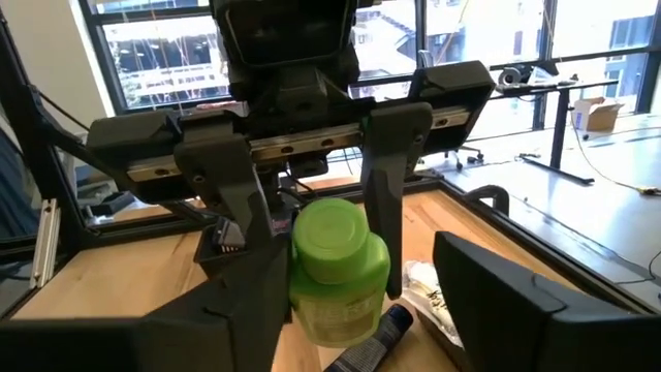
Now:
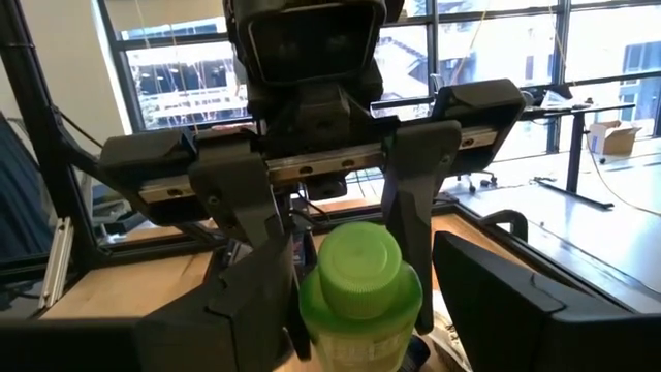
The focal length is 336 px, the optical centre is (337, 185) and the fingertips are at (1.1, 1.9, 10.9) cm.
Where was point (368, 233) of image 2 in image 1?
[337, 208]
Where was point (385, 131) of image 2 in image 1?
[363, 112]
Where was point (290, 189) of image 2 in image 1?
[277, 168]
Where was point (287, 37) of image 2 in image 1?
[265, 23]
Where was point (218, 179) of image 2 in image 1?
[203, 159]
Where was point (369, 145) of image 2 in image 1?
[347, 125]
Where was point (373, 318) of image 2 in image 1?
[344, 283]
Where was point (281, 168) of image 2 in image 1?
[263, 148]
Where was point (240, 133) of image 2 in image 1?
[223, 115]
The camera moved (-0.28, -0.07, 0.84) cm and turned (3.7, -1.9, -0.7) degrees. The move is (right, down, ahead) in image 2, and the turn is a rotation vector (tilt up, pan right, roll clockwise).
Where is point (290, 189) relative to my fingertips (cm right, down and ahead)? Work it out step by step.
In image 1: (277, 168)
Lens distortion: small
With the camera's turn undone = (277, 168) rotated by (-3.7, 1.9, 0.7) degrees = (289, 189)
Shift in x = 289 - 290 = -1 px, too small to triangulate
Depth by eye ~ 17.6 cm
Right of the camera = (x - centre x) * depth / focal length = (290 - 337) * 17.6 / 336 = -2.5 cm
Down from the camera = (y - centre y) * depth / focal length = (189 - 185) * 17.6 / 336 = 0.2 cm
Offset = (right, down, depth) - fingertips = (-2.5, 0.2, 17.6) - (1.1, 1.9, 10.9) = (-3.6, -1.7, 6.7) cm
Is that point where the fingertips would close? no
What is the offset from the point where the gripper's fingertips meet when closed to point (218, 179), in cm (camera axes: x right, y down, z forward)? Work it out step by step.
In image 1: (203, 159)
Lens distortion: small
With the camera's turn undone = (203, 159) rotated by (-3.7, 1.9, 0.7) degrees = (216, 179)
Shift in x = 216 - 218 = -2 px, too small to triangulate
Depth by eye ~ 13.1 cm
Right of the camera = (x - centre x) * depth / focal length = (218 - 337) * 13.1 / 336 = -4.6 cm
Down from the camera = (y - centre y) * depth / focal length = (179 - 185) * 13.1 / 336 = -0.2 cm
Offset = (right, down, depth) - fingertips = (-4.6, -0.2, 13.1) - (1.1, 1.9, 10.9) = (-5.7, -2.1, 2.2) cm
Is that point where the fingertips would close? no
